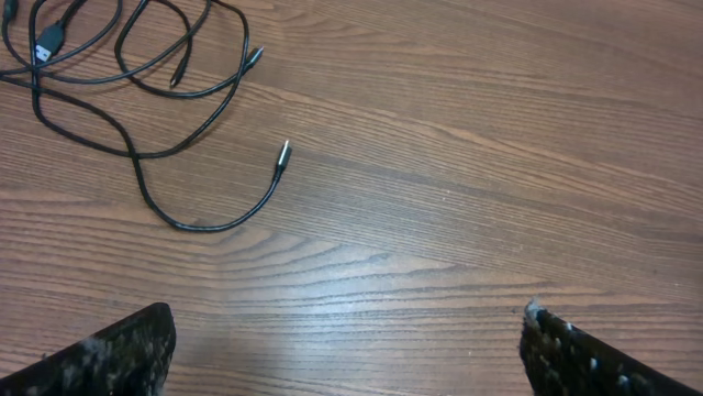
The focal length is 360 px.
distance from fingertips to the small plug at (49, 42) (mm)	443
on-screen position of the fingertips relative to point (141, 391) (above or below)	above
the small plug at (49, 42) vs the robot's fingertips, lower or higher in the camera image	higher
